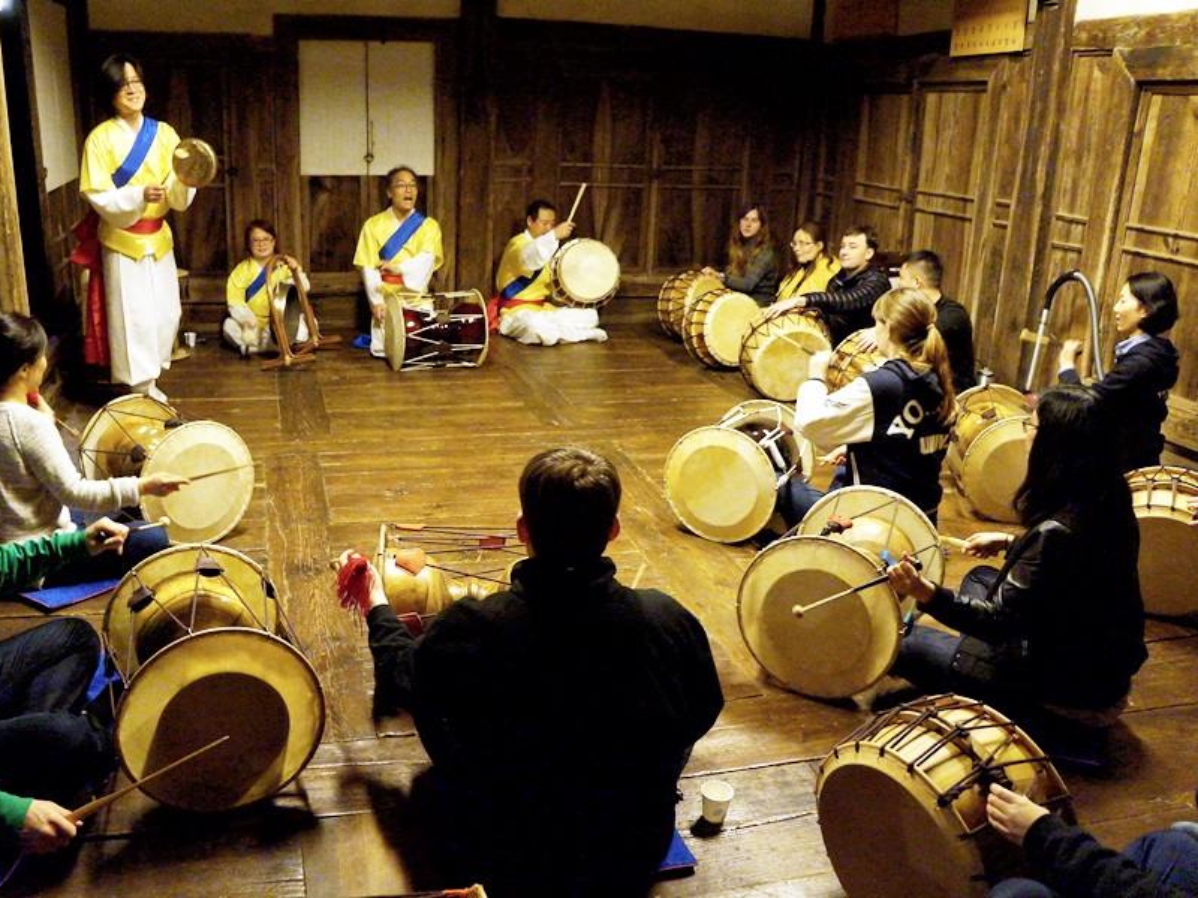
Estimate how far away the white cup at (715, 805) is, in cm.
267.6
